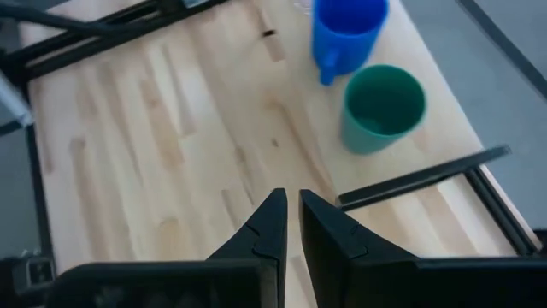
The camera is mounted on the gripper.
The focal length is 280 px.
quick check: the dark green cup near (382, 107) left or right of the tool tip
right
